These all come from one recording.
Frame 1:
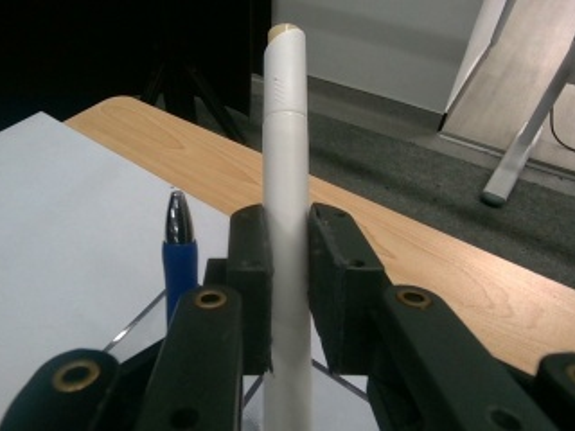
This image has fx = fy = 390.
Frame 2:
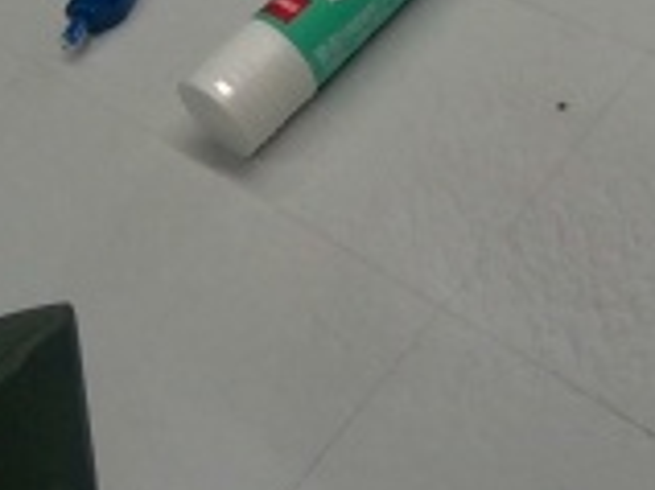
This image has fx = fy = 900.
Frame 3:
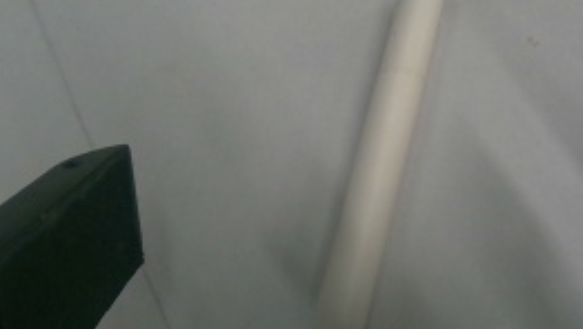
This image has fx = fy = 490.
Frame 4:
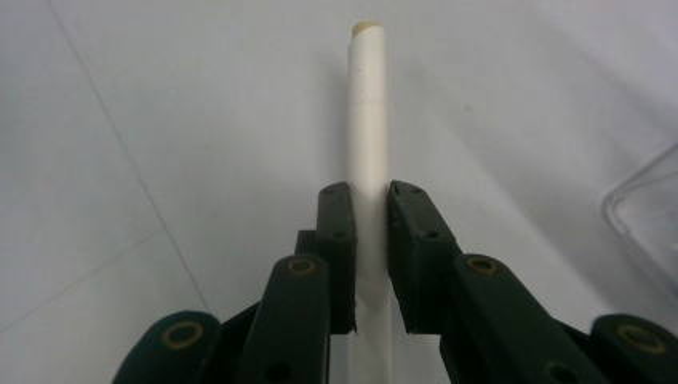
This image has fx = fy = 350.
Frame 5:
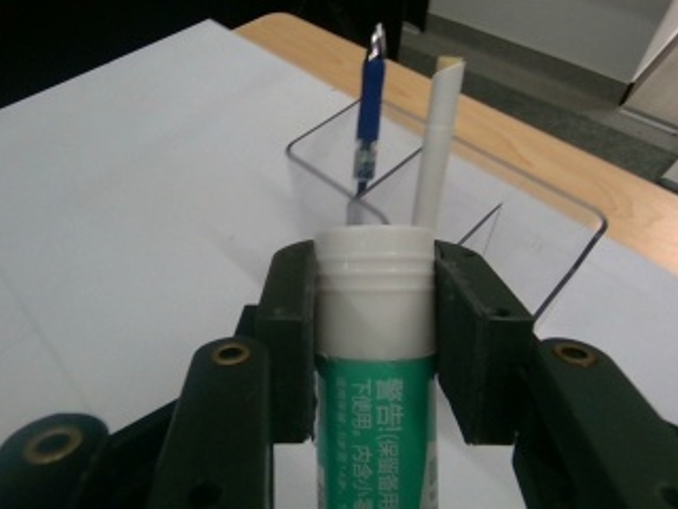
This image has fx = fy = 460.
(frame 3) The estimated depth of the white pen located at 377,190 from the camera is 12.4 centimeters.
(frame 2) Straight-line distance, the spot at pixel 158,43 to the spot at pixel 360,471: 15.5 centimeters.
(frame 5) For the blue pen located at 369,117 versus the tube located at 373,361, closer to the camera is the tube.
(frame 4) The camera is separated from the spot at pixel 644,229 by 12.1 centimeters.
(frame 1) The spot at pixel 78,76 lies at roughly 106.4 centimeters from the camera.
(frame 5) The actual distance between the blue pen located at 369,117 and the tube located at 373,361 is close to 16.8 centimeters.
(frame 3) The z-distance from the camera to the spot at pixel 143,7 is 14.9 centimeters.
